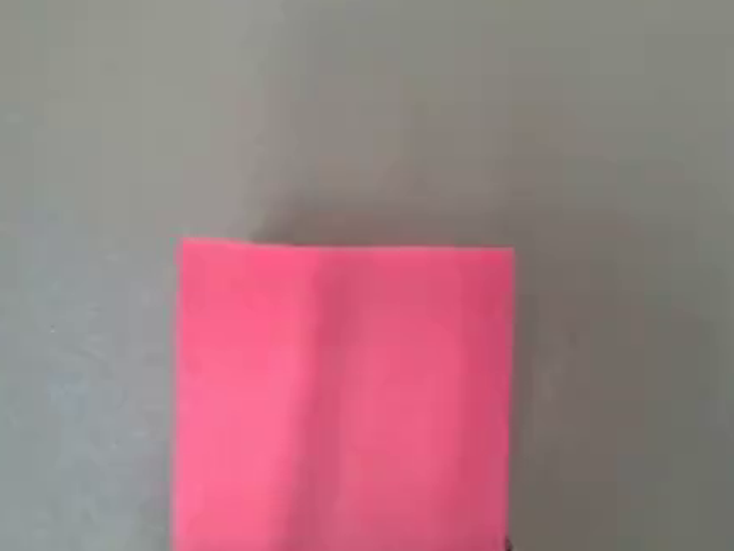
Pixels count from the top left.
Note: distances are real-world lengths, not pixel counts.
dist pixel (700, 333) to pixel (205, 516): 0.147 m
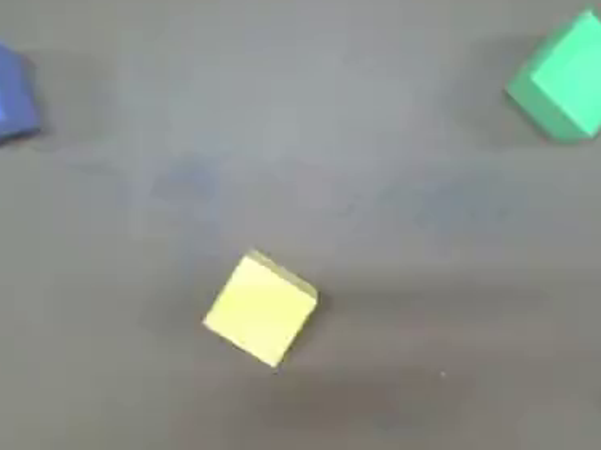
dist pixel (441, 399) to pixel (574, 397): 0.114 m
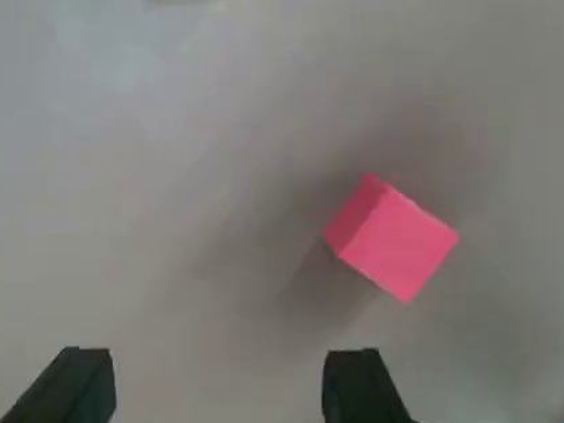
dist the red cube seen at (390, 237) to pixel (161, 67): 0.196 m
